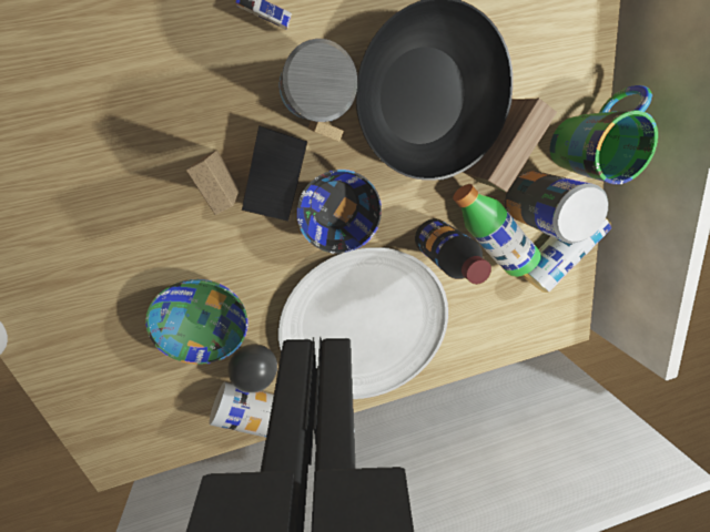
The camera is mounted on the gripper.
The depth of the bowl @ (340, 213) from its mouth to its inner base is 4.7 cm.
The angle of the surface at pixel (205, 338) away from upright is 55 deg.
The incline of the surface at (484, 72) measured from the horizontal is 39 deg.
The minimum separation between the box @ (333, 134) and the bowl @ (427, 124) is 2.4 cm.
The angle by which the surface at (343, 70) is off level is 0 deg.
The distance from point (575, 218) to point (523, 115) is 13.8 cm.
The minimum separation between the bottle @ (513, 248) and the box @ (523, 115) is 1.0 cm.
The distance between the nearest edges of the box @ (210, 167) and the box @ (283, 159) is 0.8 cm.
